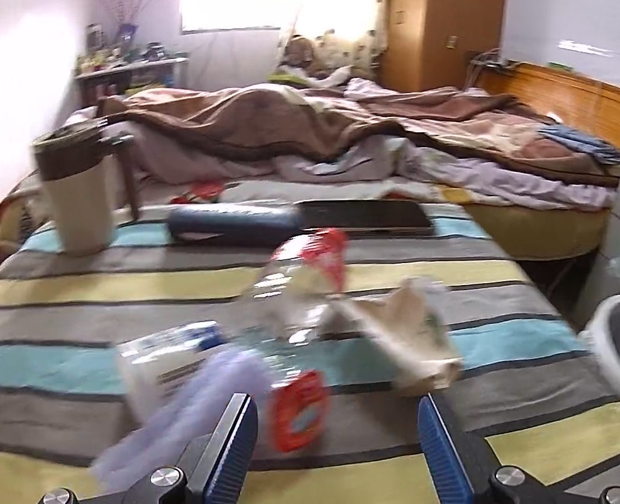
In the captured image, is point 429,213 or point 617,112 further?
point 617,112

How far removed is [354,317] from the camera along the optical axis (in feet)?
0.770

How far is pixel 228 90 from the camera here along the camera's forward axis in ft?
3.704

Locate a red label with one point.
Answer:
[323,247]

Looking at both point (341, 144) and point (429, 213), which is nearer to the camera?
point (429, 213)

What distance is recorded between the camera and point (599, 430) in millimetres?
190

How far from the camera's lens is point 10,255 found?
2.324 ft

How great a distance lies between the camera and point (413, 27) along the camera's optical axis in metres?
2.072

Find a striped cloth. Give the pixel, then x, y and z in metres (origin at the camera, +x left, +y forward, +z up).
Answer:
[50, 414], at (0.175, 0.197, -0.099)

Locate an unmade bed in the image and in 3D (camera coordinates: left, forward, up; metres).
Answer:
[346, 138], at (-0.084, 0.911, 0.278)

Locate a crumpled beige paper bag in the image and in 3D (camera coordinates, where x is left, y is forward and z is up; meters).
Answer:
[409,345], at (-0.060, 0.223, -0.056)

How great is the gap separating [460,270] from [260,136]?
677 mm

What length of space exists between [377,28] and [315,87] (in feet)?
2.528

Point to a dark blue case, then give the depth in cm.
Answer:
(232, 226), 38.6 cm

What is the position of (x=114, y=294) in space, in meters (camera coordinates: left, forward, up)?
(0.176, 0.314, -0.033)

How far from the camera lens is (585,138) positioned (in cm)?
103.3

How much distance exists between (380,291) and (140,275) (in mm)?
222

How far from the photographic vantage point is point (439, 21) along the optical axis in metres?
1.927

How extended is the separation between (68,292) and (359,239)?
0.301m

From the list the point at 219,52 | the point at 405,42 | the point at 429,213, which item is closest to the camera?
the point at 429,213

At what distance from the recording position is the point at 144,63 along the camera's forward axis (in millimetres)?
2156

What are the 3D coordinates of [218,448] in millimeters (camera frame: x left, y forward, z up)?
(24, 85, -48)

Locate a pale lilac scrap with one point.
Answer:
(170, 427)
